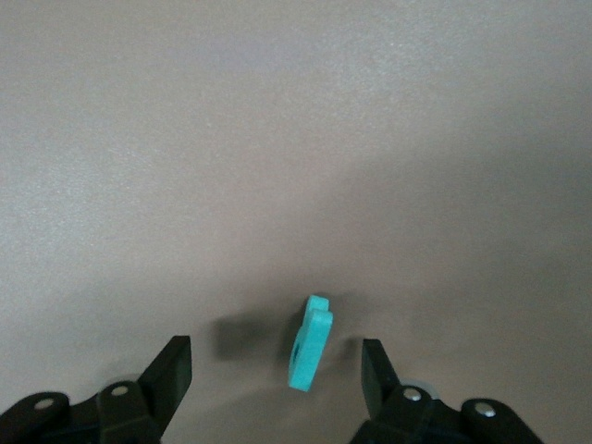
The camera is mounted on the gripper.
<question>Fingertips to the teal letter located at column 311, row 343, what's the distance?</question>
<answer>roughly 1.4 inches</answer>
